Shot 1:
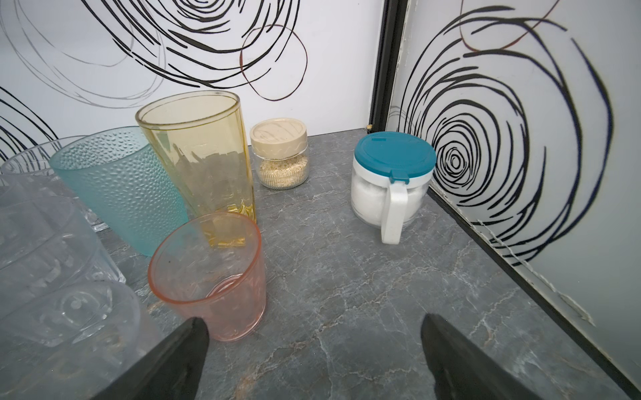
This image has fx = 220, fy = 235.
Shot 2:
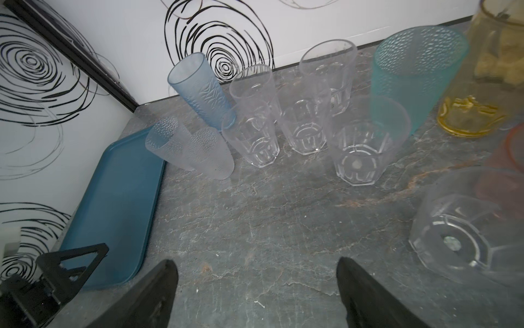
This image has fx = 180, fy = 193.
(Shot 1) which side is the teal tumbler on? Left.
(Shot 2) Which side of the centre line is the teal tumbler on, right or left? Right.
